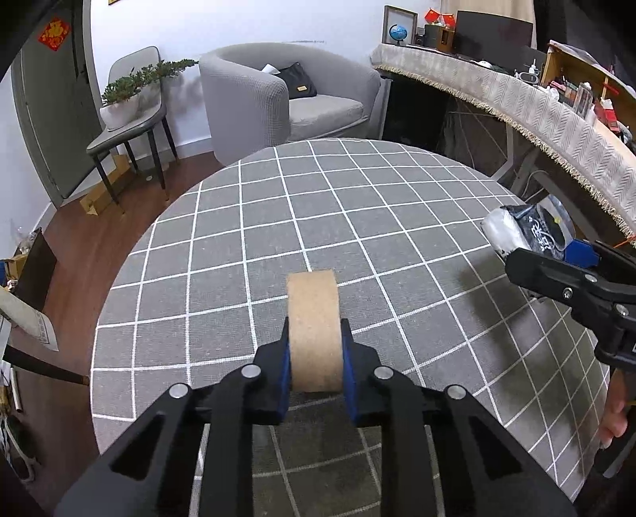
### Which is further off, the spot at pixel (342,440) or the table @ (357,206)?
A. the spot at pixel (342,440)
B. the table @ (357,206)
B.

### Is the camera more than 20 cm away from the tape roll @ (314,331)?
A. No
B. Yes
A.

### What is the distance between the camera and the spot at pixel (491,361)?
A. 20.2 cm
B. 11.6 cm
B.

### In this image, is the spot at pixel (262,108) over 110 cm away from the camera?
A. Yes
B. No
B.

